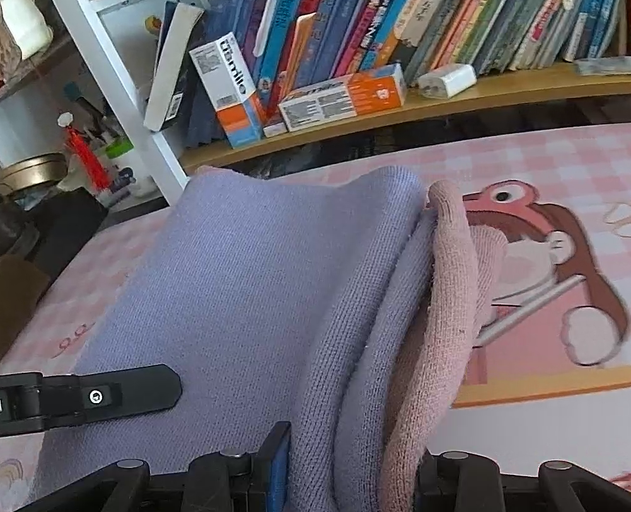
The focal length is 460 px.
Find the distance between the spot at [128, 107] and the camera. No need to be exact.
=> The spot at [128, 107] sits about 56 cm away.
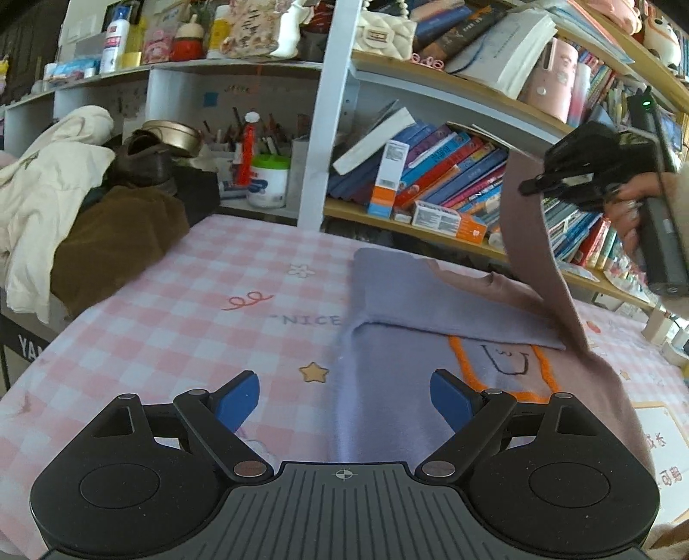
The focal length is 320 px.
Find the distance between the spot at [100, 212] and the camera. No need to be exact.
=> The spot at [100, 212] sits about 33 cm away.
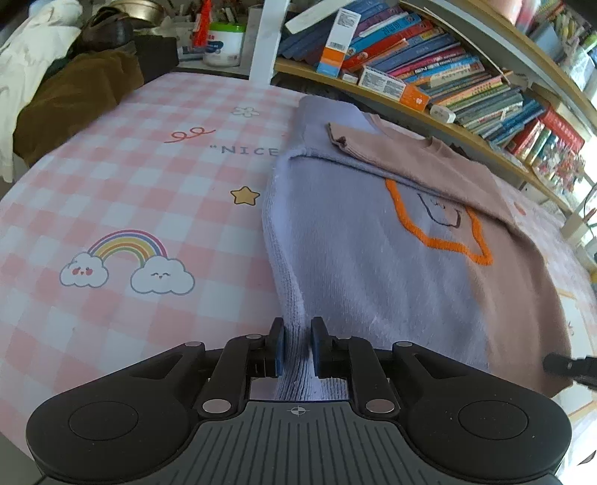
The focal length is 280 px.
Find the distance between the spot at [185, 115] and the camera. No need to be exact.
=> The spot at [185, 115] sits about 31 cm away.
